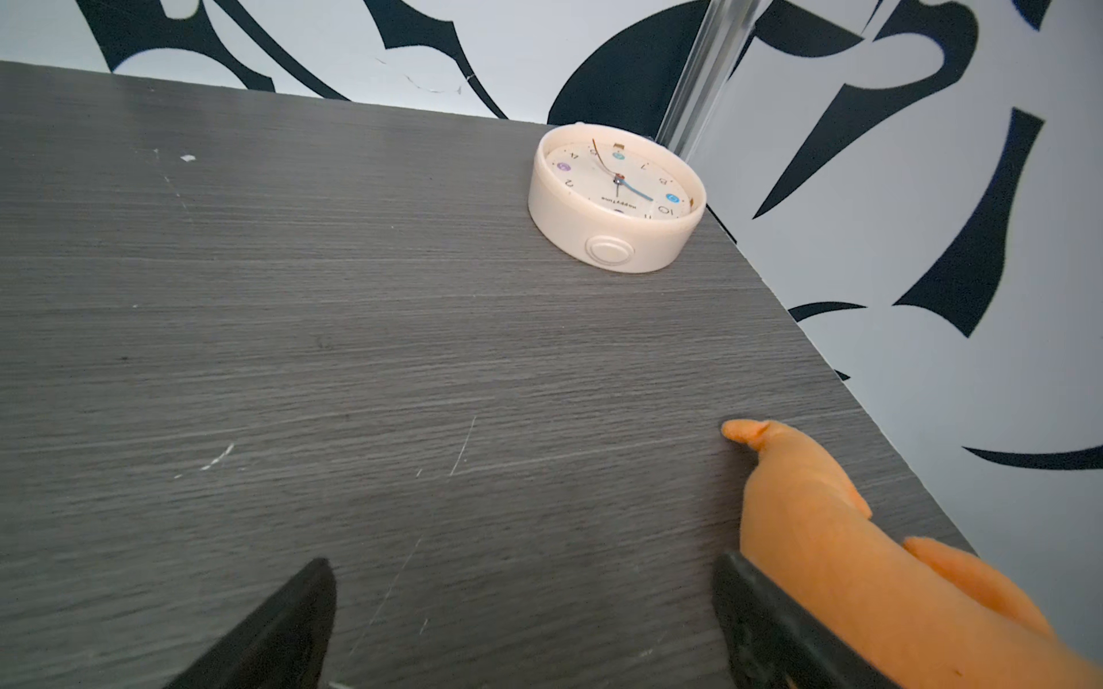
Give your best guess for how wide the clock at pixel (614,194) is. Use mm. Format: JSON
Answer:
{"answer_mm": 111}
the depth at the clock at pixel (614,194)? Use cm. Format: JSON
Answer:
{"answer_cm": 25.9}
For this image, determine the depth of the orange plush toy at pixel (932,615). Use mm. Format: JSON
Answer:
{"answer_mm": 99}
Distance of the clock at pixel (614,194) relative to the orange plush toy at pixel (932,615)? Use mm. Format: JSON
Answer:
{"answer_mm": 231}
